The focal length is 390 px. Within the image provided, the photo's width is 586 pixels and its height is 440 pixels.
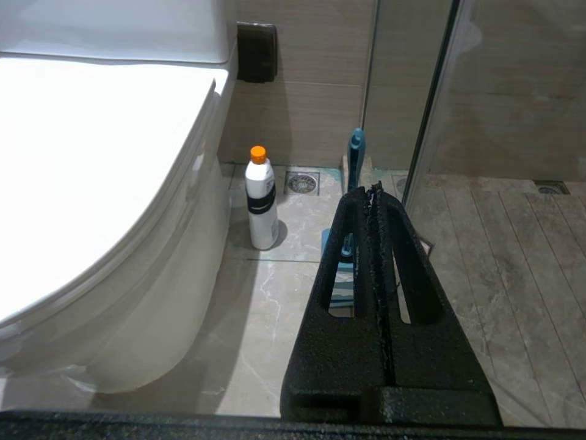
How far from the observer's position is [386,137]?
90.2cm

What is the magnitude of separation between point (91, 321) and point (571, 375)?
0.722m

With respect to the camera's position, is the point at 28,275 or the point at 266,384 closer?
the point at 28,275

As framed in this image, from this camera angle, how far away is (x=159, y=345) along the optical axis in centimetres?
64.4

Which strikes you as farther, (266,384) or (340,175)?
(340,175)

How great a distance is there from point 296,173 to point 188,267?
453 millimetres

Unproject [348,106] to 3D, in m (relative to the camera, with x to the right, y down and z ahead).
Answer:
(0.136, -0.273, 0.941)

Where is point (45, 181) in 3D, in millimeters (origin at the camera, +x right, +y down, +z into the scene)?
(-282, -44, 476)

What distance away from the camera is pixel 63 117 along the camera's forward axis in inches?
22.19

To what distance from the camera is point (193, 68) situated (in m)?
0.664

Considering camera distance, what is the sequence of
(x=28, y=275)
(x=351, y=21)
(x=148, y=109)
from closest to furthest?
(x=28, y=275) < (x=148, y=109) < (x=351, y=21)

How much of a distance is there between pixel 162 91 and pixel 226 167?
1.529 ft

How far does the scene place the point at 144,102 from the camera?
57.7cm

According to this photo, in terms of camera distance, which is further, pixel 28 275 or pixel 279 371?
pixel 279 371

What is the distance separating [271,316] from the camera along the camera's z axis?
2.565ft

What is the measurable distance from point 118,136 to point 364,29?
0.559m

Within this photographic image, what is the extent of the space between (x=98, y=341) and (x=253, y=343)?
315 millimetres

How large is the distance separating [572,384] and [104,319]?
0.712 metres

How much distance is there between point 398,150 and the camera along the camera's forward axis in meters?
0.911

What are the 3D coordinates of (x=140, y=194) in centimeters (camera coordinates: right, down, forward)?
(-16.5, -2.8, 44.8)

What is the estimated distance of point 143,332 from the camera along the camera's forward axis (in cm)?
58.9

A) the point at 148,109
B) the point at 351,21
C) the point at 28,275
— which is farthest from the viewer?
the point at 351,21

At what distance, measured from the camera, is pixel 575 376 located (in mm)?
618
